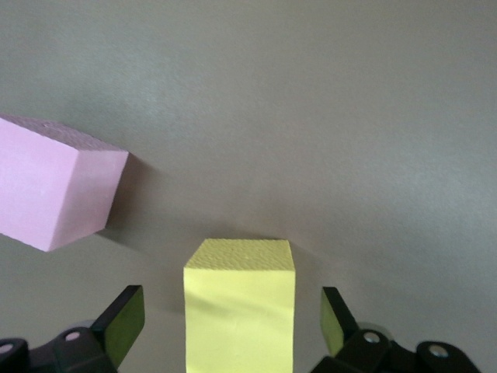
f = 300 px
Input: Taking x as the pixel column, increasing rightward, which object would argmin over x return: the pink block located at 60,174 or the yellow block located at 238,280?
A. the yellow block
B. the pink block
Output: B
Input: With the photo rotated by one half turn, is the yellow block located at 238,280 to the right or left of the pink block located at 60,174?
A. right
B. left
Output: B
